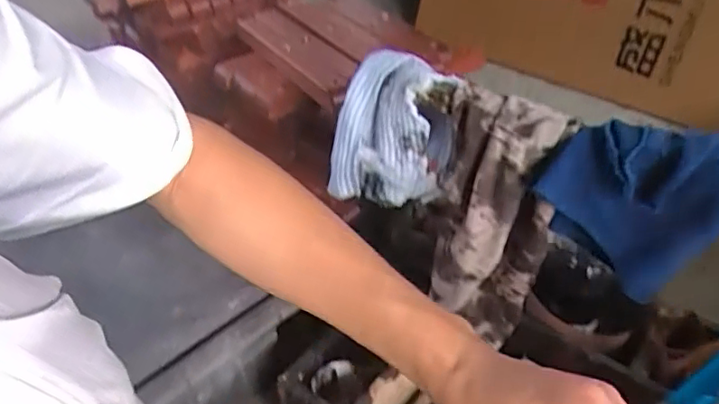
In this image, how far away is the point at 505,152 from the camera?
453 mm

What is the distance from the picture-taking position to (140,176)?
0.34 metres

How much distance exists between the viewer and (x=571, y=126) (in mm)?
427

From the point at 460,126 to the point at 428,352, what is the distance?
0.24 metres

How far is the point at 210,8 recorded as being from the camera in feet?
3.19

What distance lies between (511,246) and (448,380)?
23.1 centimetres

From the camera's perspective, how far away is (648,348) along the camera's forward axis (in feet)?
2.02

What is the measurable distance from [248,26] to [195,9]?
18.0 cm

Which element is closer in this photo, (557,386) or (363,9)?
(557,386)

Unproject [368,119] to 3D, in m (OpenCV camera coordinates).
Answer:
(0.008, -0.078, 0.542)

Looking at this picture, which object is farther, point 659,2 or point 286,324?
point 659,2

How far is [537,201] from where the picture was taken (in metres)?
0.45

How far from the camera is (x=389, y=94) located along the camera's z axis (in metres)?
0.52

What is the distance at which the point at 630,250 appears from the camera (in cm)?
42.9

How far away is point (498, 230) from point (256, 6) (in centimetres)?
63.0

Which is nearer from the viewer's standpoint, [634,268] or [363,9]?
[634,268]

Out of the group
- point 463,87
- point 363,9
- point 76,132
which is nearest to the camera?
point 76,132

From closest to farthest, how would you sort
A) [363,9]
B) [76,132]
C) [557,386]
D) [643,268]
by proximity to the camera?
[557,386] < [76,132] < [643,268] < [363,9]

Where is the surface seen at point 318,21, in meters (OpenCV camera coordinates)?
(-0.059, -0.263, 0.839)

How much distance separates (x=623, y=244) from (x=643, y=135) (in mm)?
89

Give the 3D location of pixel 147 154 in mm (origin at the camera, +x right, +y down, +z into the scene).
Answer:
(-126, -28, 346)

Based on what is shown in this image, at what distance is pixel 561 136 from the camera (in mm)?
431

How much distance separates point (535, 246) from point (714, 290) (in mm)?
316
